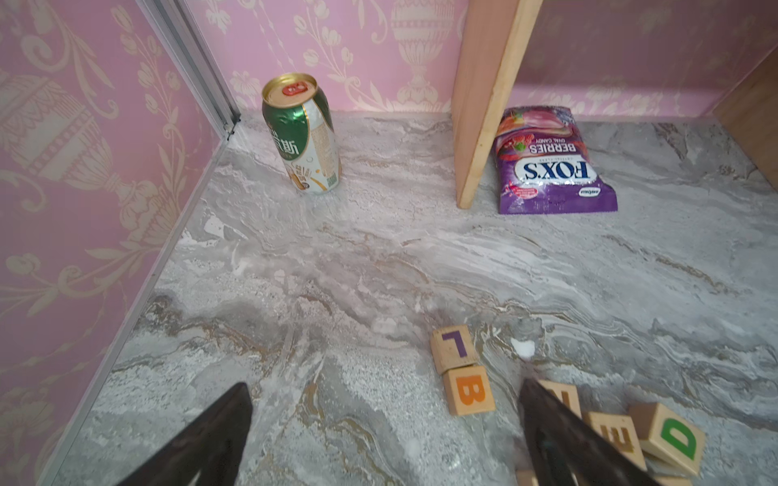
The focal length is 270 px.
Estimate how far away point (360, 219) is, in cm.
32.7
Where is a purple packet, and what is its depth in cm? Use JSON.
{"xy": [549, 179], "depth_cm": 31.5}
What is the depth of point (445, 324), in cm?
26.2
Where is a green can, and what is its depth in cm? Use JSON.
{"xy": [296, 108], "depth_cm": 25.3}
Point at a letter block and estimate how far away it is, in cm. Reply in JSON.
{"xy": [671, 439], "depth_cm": 18.9}
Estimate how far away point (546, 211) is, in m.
0.32
